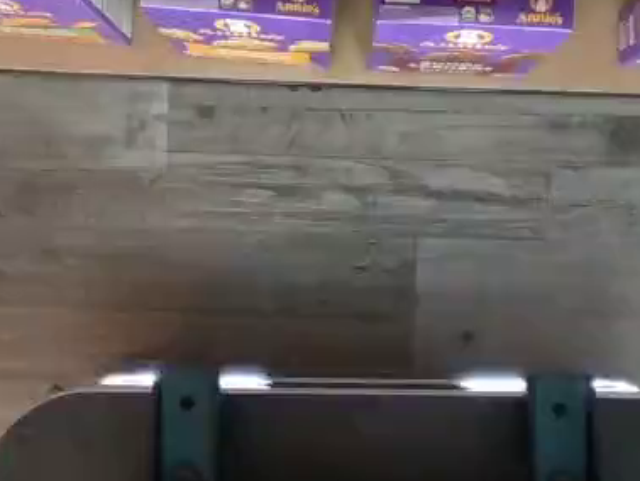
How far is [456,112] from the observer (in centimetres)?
100.3

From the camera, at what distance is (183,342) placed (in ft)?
3.309

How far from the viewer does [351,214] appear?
1.005m

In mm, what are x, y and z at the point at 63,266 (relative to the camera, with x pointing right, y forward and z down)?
(-255, 1009, 26)

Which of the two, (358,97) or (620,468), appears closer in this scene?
(620,468)

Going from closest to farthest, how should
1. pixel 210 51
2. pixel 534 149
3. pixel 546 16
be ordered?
1. pixel 546 16
2. pixel 210 51
3. pixel 534 149

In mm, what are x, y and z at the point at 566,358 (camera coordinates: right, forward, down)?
(241, 1004, 115)

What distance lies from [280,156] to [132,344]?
237 mm

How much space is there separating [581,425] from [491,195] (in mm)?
391

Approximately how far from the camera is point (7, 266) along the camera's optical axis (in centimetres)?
101.0

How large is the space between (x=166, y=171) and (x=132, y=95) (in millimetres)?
82

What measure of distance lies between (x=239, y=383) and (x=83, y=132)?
41.4 cm

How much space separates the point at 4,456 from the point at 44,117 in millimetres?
429

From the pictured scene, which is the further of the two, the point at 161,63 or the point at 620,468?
the point at 161,63

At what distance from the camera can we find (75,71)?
94.4 cm

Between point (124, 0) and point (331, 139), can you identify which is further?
point (331, 139)

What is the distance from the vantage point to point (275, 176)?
1.006 metres

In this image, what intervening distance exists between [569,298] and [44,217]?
52.3 centimetres

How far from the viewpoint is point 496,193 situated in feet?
3.293

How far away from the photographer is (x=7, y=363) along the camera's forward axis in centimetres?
101.1

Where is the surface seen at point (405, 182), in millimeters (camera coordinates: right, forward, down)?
(84, 1005, -58)

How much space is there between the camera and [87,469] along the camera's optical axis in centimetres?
67.5

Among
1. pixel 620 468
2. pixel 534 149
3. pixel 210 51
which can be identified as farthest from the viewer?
pixel 534 149
